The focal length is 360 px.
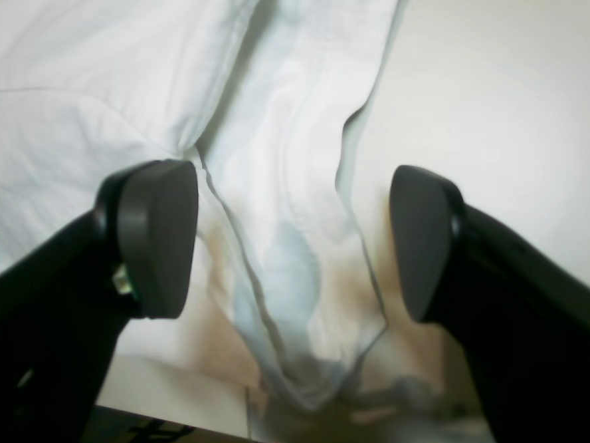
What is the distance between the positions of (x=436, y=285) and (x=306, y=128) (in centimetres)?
11.4

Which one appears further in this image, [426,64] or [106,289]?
[426,64]

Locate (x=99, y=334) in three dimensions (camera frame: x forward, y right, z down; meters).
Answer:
(0.074, -0.040, 0.023)

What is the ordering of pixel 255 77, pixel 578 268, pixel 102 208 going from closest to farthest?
pixel 102 208 < pixel 578 268 < pixel 255 77

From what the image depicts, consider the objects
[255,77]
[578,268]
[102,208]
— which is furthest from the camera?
[255,77]

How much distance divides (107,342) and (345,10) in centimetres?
16.2

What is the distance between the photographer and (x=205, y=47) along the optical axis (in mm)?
156

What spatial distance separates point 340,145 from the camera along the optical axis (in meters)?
0.165

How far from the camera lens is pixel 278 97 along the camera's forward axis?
0.179 meters

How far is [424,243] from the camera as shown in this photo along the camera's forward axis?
3.36 inches

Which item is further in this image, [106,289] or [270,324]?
[270,324]

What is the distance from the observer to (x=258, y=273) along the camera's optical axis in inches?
7.24

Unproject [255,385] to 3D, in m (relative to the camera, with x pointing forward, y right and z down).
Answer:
(0.186, -0.020, 0.083)

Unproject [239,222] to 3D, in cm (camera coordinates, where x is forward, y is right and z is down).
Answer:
(18.8, -2.9, 0.0)

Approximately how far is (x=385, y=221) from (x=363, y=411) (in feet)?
0.283

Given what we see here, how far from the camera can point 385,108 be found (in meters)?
0.159

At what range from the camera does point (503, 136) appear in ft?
0.465

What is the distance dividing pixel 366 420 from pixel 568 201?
123mm

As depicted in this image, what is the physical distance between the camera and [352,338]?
0.166 metres

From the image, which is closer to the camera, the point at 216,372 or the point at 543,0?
the point at 543,0

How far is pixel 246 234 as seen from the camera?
186 mm

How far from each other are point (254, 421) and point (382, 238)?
4.53 inches

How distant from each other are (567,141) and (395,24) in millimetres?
82
